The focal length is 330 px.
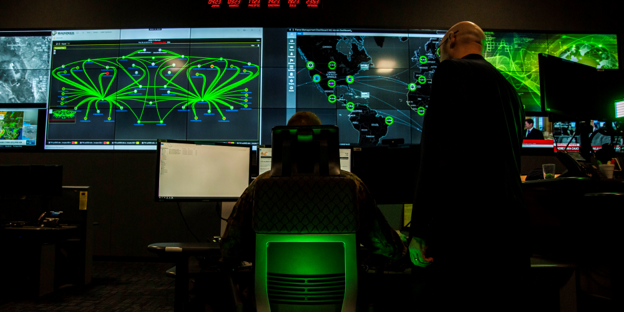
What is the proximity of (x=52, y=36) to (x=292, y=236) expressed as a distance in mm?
4454

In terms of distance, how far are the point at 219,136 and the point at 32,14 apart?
9.15ft

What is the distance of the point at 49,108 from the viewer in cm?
379

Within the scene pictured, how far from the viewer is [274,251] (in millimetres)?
1003

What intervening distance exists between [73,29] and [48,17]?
43 centimetres

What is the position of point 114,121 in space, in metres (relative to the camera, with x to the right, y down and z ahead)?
(-2.22, -0.39, 3.75)

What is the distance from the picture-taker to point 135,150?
3742mm

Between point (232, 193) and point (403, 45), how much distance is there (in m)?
2.82

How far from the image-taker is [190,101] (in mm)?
3748

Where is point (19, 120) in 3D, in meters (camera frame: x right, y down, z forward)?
(-3.36, -0.41, 3.83)

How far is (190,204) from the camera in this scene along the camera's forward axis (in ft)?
12.0

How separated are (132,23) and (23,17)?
4.58 feet

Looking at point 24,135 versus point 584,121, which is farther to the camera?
point 24,135

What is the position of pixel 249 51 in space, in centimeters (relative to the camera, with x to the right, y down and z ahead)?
(-71, -119, 380)

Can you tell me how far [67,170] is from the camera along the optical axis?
3801 mm

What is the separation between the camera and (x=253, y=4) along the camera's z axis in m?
3.61

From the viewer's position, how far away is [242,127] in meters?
3.72

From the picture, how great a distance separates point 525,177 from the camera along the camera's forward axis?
203 cm

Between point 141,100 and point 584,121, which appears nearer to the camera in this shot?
point 584,121

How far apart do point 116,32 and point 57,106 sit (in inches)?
42.3
